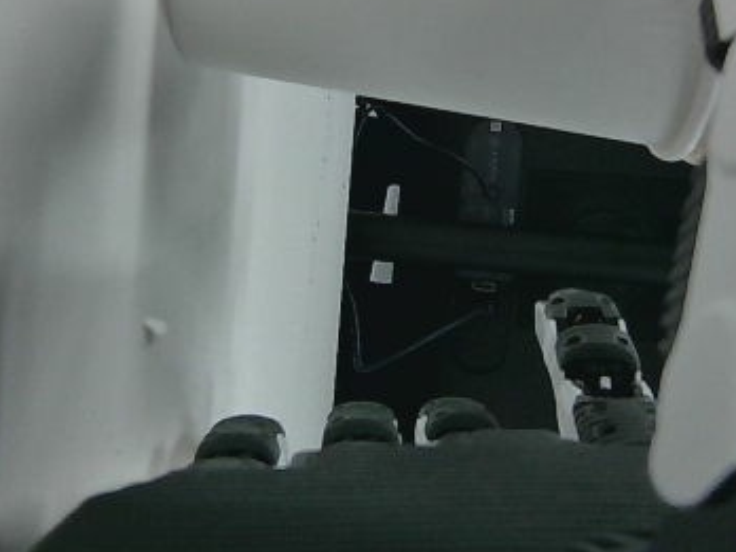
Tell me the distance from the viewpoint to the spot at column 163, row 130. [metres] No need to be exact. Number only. 0.20
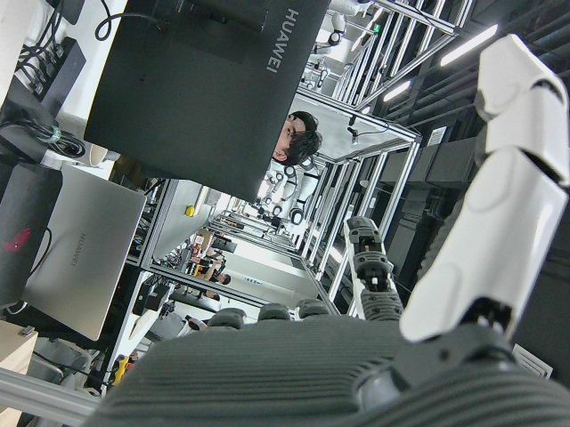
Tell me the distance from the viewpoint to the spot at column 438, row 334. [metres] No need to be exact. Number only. 0.08
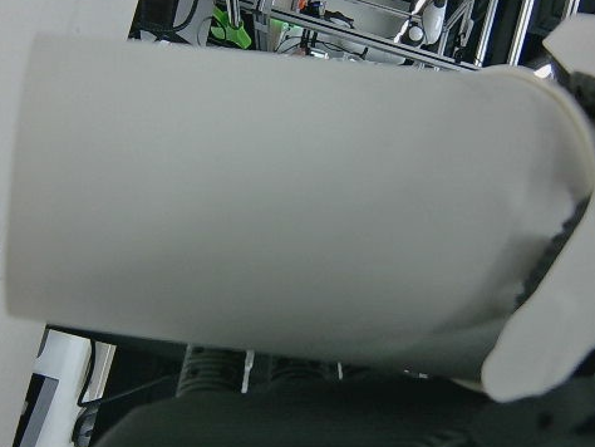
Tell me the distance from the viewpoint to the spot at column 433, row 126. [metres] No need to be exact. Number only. 0.10
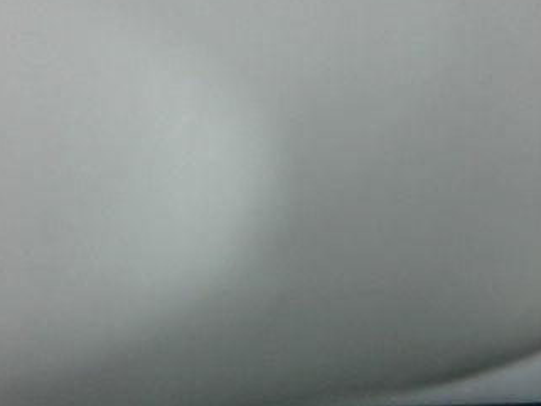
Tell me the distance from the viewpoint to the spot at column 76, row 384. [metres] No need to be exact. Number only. 0.10
